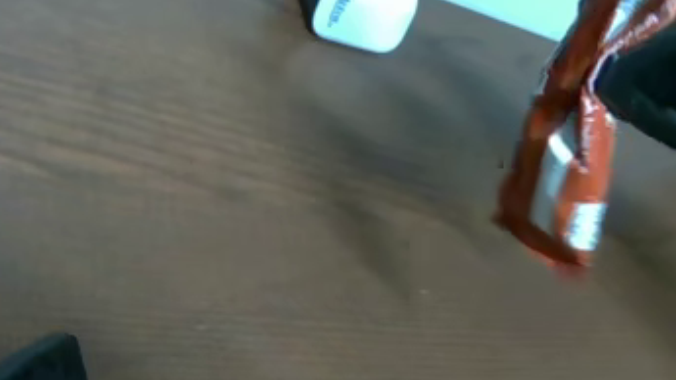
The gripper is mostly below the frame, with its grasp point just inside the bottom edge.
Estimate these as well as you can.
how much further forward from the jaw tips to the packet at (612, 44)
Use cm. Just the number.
14.3

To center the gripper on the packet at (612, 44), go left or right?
right

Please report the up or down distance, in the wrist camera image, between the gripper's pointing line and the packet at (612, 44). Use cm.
up by 0.7

